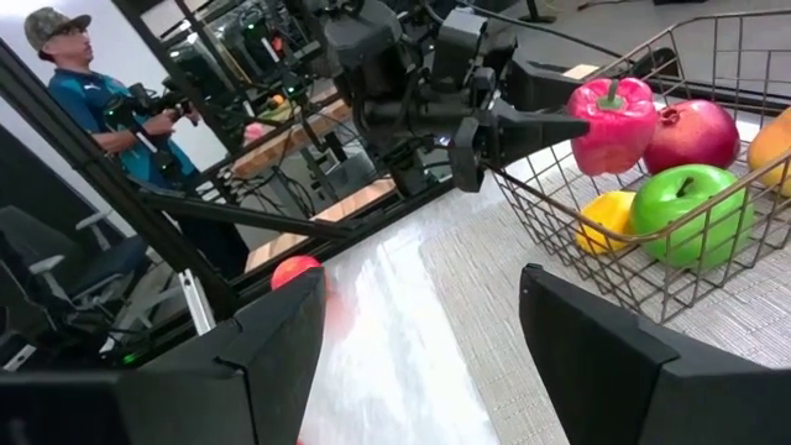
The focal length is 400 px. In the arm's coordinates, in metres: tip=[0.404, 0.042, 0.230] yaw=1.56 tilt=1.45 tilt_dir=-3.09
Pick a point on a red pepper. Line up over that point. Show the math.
Red pepper: pixel (611, 103)
Where the gripper would land: below the image
Gap right in the image ≈ 0.146 m
Gap up in the image ≈ 0.247 m
Image right, in the arm's axes = (cos(yaw), sin(yaw)) = (cos(1.56), sin(1.56)) = (0.011, 1.000)
Image up, in the arm's axes = (-sin(yaw), cos(yaw)) = (-1.000, 0.011)
Move = gap right * image right + gap up * image up = 0.146 * (0.011, 1.000) + 0.247 * (-1.000, 0.011) = (-0.245, 0.149) m
Goal = tip + move = (0.404, 0.042) + (-0.245, 0.149) = (0.159, 0.191) m
Distance to move = sqrt((-0.245)^2 + 0.149^2) = 0.287 m
Lined up before the move (within 0.02 m)? 0.287 >= 0.02, so no
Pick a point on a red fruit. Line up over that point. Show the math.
Red fruit: pixel (696, 135)
Where the gripper would land: below the image
Gap right in the image ≈ 0.217 m
Gap up in the image ≈ 0.267 m
Image right, in the arm's axes = (cos(yaw), sin(yaw)) = (cos(1.56), sin(1.56)) = (0.011, 1.000)
Image up, in the arm's axes = (-sin(yaw), cos(yaw)) = (-1.000, 0.011)
Move = gap right * image right + gap up * image up = 0.217 * (0.011, 1.000) + 0.267 * (-1.000, 0.011) = (-0.265, 0.220) m
Goal = tip + move = (0.404, 0.042) + (-0.265, 0.220) = (0.139, 0.262) m
Distance to move = sqrt((-0.265)^2 + 0.220^2) = 0.344 m
Lined up before the move (within 0.02 m)? 0.344 >= 0.02, so no
